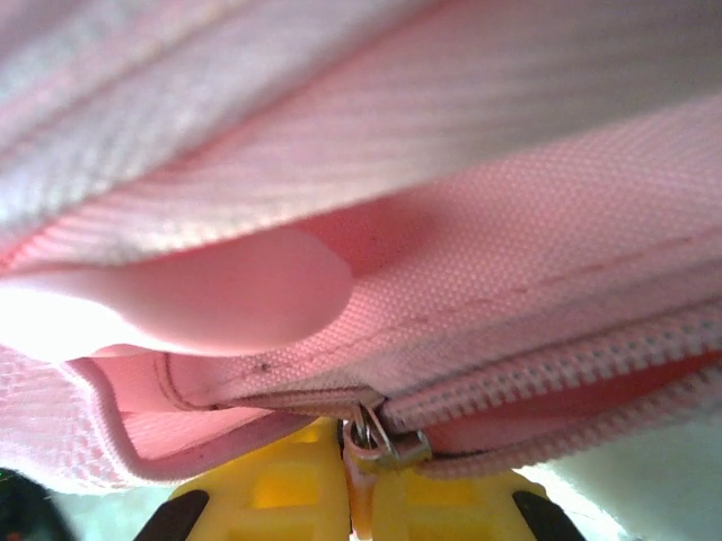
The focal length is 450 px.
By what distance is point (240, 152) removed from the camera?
0.054m

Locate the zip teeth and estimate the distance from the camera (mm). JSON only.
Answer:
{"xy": [542, 366], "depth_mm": 59}

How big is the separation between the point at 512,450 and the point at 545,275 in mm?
25

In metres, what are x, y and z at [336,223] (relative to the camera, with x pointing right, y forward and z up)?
(-0.004, 0.065, 0.008)

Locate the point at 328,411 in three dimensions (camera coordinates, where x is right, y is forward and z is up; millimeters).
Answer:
(-5, 68, -21)

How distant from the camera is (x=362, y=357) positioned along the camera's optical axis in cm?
6.5

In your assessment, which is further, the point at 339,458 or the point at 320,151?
the point at 339,458

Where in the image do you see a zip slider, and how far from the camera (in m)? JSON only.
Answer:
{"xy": [389, 445], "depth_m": 0.066}

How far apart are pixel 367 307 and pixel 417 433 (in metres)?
0.020

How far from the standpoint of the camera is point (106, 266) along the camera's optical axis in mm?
55

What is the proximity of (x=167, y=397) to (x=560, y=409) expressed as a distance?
5.9 centimetres

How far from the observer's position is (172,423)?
0.233ft

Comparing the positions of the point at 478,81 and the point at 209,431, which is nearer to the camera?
the point at 478,81

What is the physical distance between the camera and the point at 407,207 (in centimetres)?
6.3

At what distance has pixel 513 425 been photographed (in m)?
0.063

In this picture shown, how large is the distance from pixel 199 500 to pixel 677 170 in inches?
3.03

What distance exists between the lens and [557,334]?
0.060m

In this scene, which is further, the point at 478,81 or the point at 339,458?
the point at 339,458

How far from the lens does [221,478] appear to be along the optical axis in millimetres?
67
